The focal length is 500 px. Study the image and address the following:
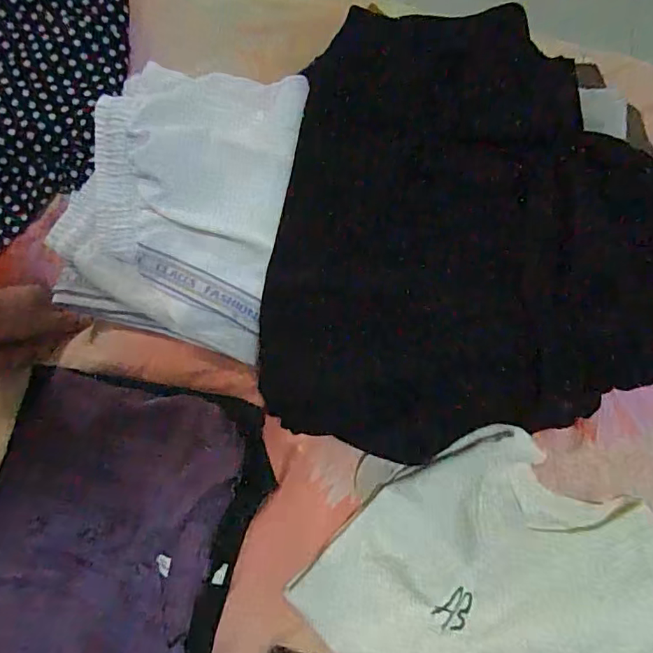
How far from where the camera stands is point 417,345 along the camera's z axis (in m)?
0.452

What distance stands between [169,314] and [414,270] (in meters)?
0.232

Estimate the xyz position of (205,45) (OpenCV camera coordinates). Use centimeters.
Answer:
(-13.5, -31.4, 50.4)

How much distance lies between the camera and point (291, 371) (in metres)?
0.477

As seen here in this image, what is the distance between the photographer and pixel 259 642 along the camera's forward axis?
0.479 m

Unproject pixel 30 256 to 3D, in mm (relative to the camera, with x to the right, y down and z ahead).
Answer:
(-310, -77, 499)

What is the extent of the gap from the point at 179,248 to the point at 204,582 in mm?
285

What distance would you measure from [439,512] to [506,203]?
0.265 m

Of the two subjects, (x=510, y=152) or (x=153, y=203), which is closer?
(x=510, y=152)

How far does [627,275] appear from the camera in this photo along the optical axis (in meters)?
0.387

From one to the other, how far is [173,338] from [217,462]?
124 mm

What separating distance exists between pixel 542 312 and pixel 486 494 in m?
0.157

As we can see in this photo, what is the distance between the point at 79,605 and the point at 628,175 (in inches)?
21.54

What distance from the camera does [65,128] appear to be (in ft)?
1.516

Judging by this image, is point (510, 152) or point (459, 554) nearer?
point (510, 152)

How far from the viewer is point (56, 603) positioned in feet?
1.452

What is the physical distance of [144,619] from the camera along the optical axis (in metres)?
0.447

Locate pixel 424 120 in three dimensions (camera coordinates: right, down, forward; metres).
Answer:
(0.085, -0.185, 0.427)

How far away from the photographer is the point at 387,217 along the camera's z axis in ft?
1.470

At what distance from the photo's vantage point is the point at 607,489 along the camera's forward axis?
18.95 inches
